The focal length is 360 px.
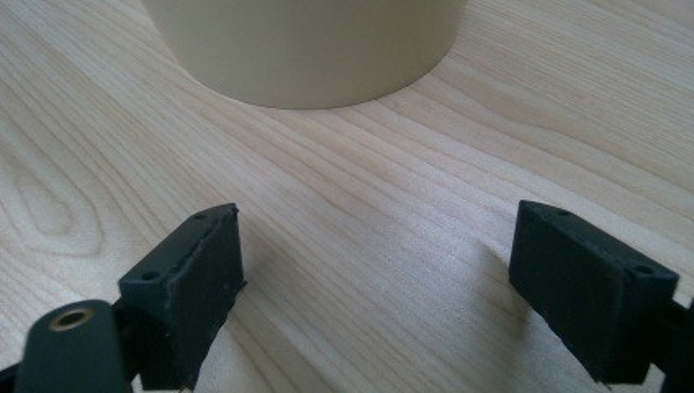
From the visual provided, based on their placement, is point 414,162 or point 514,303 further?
point 414,162

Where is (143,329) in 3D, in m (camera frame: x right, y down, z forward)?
(-0.033, 0.022, 0.058)

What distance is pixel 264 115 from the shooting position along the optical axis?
0.131 m

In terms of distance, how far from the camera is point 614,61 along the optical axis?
0.146 m

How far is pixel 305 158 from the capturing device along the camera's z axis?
0.122 m

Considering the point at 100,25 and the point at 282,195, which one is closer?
the point at 282,195

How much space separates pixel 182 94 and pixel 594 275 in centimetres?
14.1

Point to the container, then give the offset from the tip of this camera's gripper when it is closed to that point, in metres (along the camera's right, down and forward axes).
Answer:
(301, 49), offset (-0.023, -0.052, -0.001)

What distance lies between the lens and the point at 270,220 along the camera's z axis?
0.363 feet

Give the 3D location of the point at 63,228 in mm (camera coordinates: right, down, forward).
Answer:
(-87, 10, 109)

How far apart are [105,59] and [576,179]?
18.6 centimetres

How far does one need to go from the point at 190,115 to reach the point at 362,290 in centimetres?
9.0

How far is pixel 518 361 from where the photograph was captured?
0.091 m

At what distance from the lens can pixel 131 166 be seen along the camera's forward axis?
0.120 m

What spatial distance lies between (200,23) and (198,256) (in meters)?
0.081

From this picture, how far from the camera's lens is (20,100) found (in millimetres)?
135

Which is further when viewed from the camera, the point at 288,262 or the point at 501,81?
the point at 501,81

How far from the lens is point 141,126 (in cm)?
12.9
